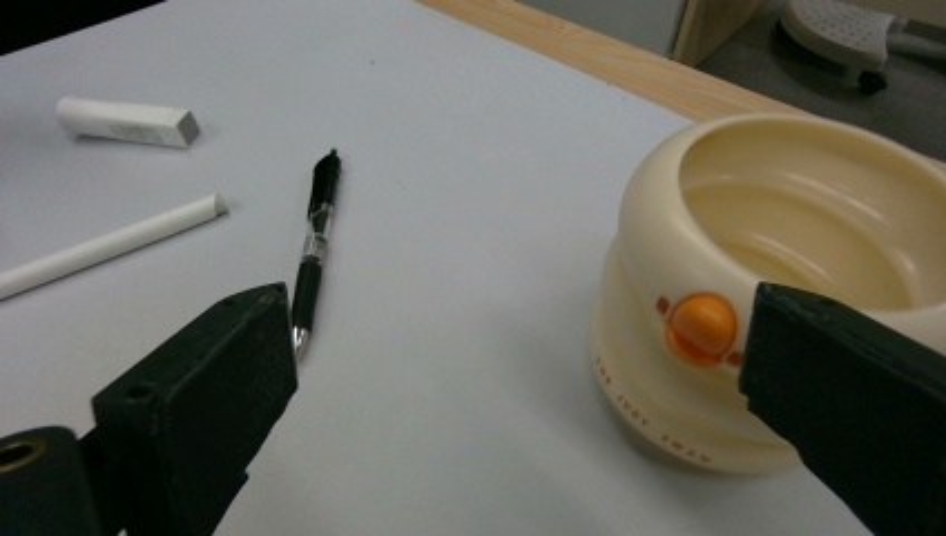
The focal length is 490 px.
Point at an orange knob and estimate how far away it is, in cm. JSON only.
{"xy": [701, 329], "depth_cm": 12.4}
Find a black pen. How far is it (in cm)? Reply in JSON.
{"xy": [326, 173], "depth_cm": 28.8}
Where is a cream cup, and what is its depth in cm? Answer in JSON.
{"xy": [786, 199], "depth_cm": 18.3}
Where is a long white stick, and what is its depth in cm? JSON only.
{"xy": [103, 249], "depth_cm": 25.7}
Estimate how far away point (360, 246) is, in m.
0.264
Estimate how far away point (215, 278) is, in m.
0.253
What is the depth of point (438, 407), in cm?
20.6
